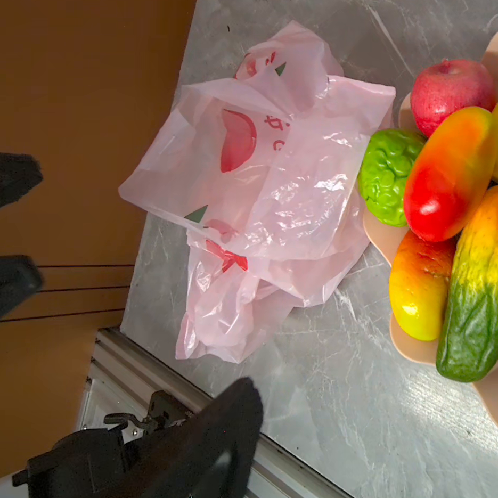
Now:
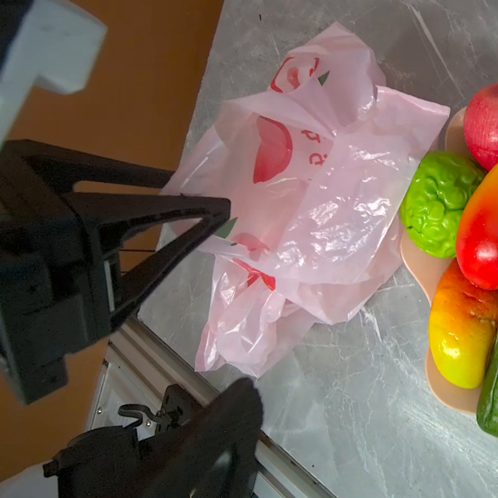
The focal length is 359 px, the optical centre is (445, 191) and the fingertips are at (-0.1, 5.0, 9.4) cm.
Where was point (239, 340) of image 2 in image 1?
[216, 323]
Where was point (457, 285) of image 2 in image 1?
[412, 247]
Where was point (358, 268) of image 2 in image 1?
[323, 242]
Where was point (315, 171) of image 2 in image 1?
[277, 155]
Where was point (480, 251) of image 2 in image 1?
[423, 206]
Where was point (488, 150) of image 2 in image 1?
[431, 122]
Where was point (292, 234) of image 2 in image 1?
[258, 215]
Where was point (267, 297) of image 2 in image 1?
[241, 280]
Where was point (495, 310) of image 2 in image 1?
[447, 267]
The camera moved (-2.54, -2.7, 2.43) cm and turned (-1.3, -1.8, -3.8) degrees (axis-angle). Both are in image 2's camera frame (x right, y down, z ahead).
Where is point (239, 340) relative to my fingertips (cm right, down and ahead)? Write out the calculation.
Same point in image 1: (216, 323)
Lens distortion: small
Corrected for the turn = (216, 323) rotated by (1.3, 1.8, 3.8) degrees = (225, 297)
Parallax in y = 297 − 340 = -43 px
Pixels from centre = 297 − 191 = 106 px
Depth = (focal length × move down − pixels from centre × move ahead) ÷ parallax = (359 × (-2.7) − 106 × 2.43) ÷ (-43) = (-969.3 − 257.58) ÷ (-43) = -1226.88 ÷ (-43) = 28.5 cm
Right of the camera ≈ -16.3 cm
Down from the camera ≈ 11.1 cm
Offset = (right, down, depth) − fingertips = (-16.3, 11.1, 28.5) − (-0.1, 5.0, 9.4) = (-16.2, 6.1, 19.1) cm
Would closing now pinch that exact spot? no
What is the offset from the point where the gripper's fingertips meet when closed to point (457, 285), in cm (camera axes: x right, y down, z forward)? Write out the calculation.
Same point in image 1: (412, 247)
Lens distortion: small
Corrected for the turn = (412, 247) rotated by (1.3, 1.8, 3.8) degrees = (420, 237)
Parallax in y = 237 − 285 = -48 px
Pixels from centre = 237 − 191 = 46 px
Depth = (focal length × move down − pixels from centre × move ahead) ÷ parallax = (359 × (-2.7) − 46 × 2.43) ÷ (-48) = (-969.3 − 111.78) ÷ (-48) = -1081.08 ÷ (-48) = 22.5 cm
Right of the camera ≈ 0.7 cm
Down from the camera ≈ 5.5 cm
Offset = (right, down, depth) − fingertips = (0.7, 5.5, 22.5) − (-0.1, 5.0, 9.4) = (0.8, 0.5, 13.1) cm
Would closing now pinch that exact spot? no
